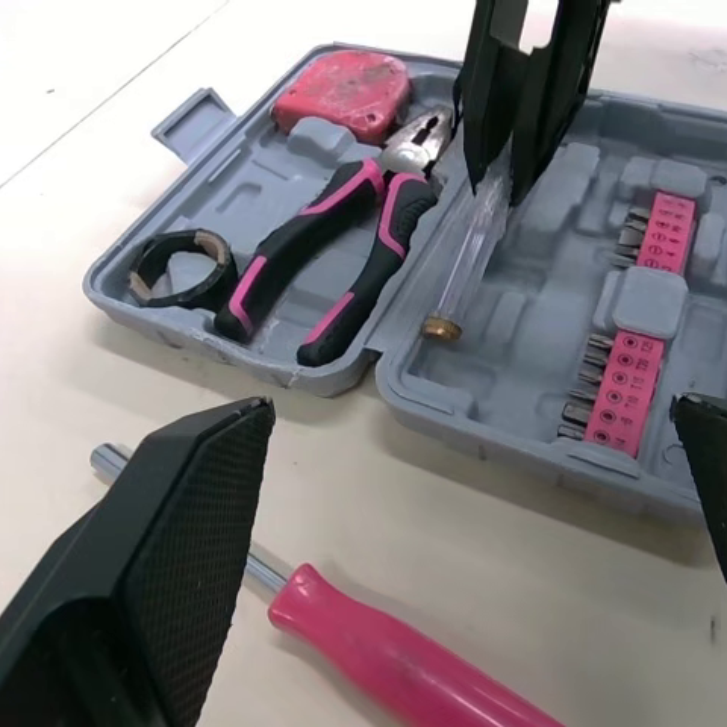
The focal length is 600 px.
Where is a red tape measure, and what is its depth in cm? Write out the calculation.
Location: (346, 91)
Edge pixels: (286, 87), (408, 102)
Apparent span = √((408 - 286)² + (102 - 87)²) = 123 px
Physical span ≈ 6.5 cm
Depth = focal length × physical span / apparent span = 600 × 6.5 / 123 = 31.7 cm
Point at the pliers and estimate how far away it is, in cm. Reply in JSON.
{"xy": [371, 283], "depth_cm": 22.5}
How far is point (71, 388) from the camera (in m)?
0.236
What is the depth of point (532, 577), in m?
0.173
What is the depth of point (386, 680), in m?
0.155
